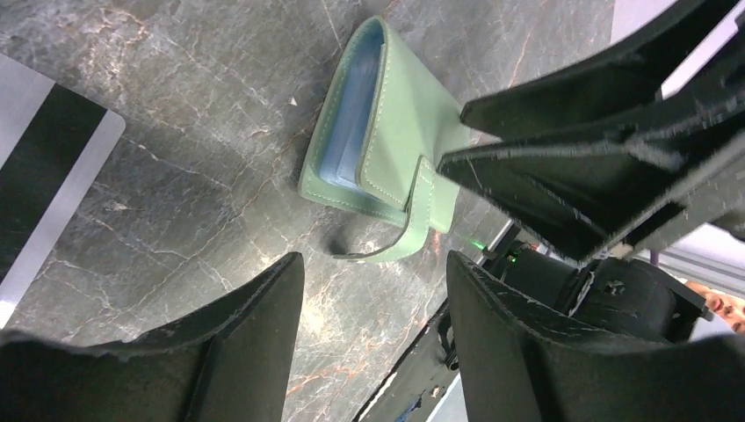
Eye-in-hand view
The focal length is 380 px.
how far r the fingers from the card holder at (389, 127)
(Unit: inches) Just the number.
2.1
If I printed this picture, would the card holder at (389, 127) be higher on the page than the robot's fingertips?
yes
